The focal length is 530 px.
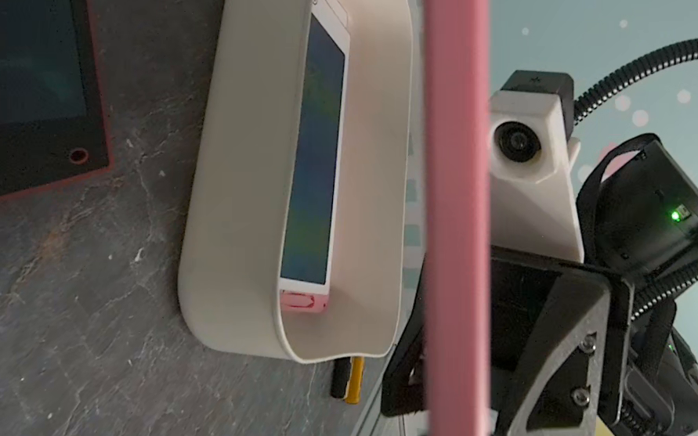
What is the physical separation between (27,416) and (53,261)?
0.211ft

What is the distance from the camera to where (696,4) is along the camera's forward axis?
525mm

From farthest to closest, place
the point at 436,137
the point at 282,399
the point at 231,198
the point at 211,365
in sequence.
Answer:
the point at 282,399 → the point at 211,365 → the point at 231,198 → the point at 436,137

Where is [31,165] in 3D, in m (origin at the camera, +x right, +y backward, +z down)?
(-0.141, -0.267, -0.025)

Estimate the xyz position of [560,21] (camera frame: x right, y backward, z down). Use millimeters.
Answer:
(259, -587, -224)

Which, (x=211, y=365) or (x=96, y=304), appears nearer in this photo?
(x=96, y=304)

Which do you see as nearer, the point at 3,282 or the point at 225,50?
the point at 3,282

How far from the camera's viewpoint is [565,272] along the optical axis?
0.757 ft

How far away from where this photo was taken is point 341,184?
55.5cm

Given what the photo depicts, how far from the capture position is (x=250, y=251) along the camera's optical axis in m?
0.338

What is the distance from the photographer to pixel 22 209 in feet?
0.874

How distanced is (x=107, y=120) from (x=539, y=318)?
24.5 centimetres

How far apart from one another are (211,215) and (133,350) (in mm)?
82

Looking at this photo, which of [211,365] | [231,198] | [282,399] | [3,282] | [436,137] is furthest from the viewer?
[282,399]

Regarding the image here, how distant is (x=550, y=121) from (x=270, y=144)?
18.7 centimetres

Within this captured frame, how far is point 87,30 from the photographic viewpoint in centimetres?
28.9

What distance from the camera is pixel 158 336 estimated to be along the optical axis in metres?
0.358

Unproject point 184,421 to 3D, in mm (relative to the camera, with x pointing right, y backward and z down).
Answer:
(-102, -383, 122)

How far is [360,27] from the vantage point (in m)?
0.568

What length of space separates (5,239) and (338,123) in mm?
341

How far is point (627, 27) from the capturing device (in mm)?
560

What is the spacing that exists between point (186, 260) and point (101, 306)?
2.24 inches
